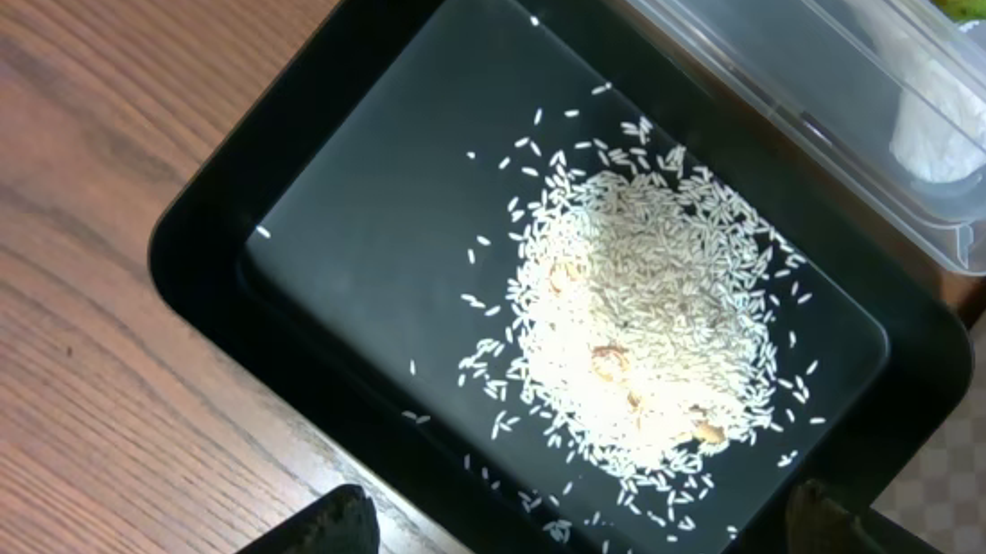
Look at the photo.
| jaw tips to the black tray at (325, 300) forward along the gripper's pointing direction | 15.3 centimetres |
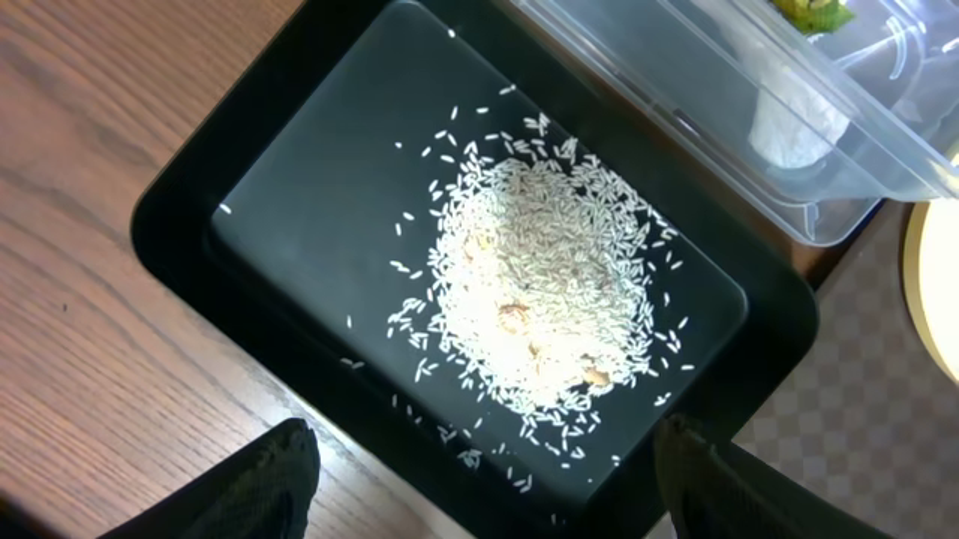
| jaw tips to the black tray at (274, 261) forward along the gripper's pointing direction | 15.4 centimetres |
